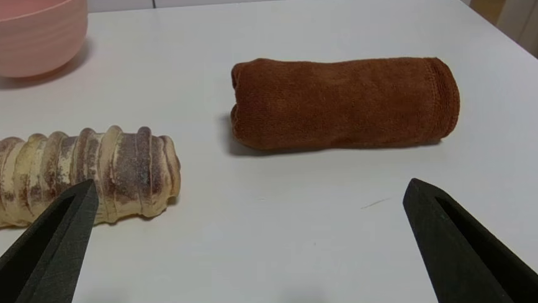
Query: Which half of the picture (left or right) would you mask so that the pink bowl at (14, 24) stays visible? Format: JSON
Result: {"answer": "right"}
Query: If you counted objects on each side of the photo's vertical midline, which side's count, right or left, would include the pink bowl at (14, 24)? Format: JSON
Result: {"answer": "left"}
